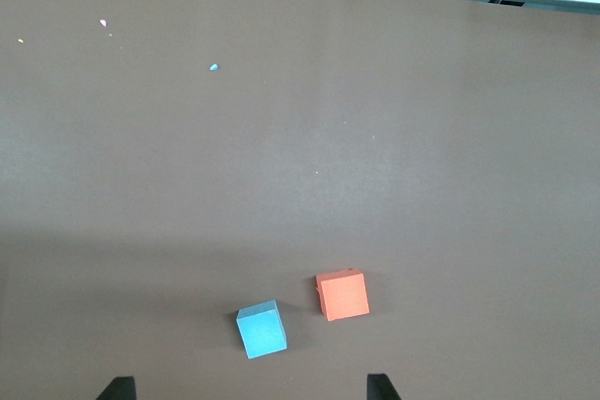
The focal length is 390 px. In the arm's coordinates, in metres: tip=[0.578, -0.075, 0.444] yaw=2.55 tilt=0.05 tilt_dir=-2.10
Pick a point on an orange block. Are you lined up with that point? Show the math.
Orange block: pixel (342, 289)
Going straight down, the gripper lands at: (270, 258)
Gap right in the picture: about 0.102 m
Gap up in the picture: about -0.040 m
Picture right, in the arm's axes = (cos(yaw), sin(yaw)) = (cos(2.55), sin(2.55)) = (-0.830, 0.558)
Picture up, in the arm's axes = (-sin(yaw), cos(yaw)) = (-0.558, -0.830)
Move = gap right * picture right + gap up * picture up = 0.102 * (-0.830, 0.558) + (-0.040) * (-0.558, -0.830) = (-0.062, 0.090) m
New position = tip + move = (0.578, -0.075) + (-0.062, 0.090) = (0.516, 0.015) m
Distance to move = sqrt((-0.062)^2 + 0.090^2) = 0.109 m
Lined up (within 0.02 m)? 0.109 >= 0.02, so no
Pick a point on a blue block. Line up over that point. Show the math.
Blue block: pixel (259, 322)
Going straight down, the gripper lands at: (270, 258)
Gap right in the picture: about -0.016 m
Gap up in the picture: about -0.087 m
Picture right, in the arm's axes = (cos(yaw), sin(yaw)) = (cos(2.55), sin(2.55)) = (-0.830, 0.558)
Picture up, in the arm's axes = (-sin(yaw), cos(yaw)) = (-0.558, -0.830)
Move = gap right * picture right + gap up * picture up = -0.016 * (-0.830, 0.558) + (-0.087) * (-0.558, -0.830) = (0.062, 0.063) m
New position = tip + move = (0.578, -0.075) + (0.062, 0.063) = (0.640, -0.012) m
Distance to move = sqrt(0.062^2 + 0.063^2) = 0.088 m
Lined up already (within 0.02 m)? 0.088 >= 0.02, so no
